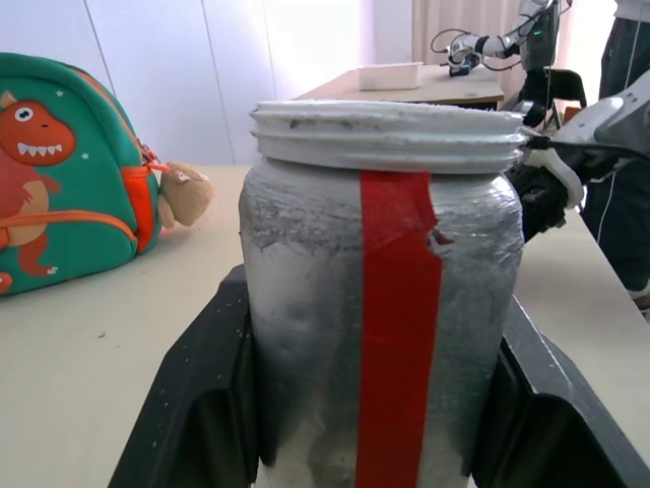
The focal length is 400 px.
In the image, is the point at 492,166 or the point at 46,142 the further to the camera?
the point at 46,142

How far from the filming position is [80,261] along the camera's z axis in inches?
18.51

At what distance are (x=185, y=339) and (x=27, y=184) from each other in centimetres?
50.1

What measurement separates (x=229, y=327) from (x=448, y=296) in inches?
1.38

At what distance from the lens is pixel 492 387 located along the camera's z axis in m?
0.065

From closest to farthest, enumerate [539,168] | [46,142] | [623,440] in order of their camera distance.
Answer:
[623,440]
[539,168]
[46,142]

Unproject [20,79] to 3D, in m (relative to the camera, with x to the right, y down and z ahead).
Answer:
(-0.334, -0.182, 0.437)

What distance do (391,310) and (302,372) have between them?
0.055 feet

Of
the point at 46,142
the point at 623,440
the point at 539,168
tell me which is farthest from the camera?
the point at 46,142

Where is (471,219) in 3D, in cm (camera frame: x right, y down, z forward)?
(2.1, -0.4, 5.7)

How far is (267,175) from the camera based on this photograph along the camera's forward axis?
2.48 inches

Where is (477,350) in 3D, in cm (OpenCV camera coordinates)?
(2.3, 1.6, 6.0)

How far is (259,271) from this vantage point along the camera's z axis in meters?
0.062

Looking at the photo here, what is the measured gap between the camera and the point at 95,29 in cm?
80.4

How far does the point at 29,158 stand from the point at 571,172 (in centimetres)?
54.2

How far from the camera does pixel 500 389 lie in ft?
0.203

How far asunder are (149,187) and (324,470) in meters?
0.482

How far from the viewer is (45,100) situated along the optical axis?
444mm

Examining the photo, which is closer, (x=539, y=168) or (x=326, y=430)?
(x=326, y=430)

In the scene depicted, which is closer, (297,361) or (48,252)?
(297,361)

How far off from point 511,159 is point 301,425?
0.174 ft

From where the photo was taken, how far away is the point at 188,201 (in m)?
0.506

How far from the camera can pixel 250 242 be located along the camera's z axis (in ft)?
0.208
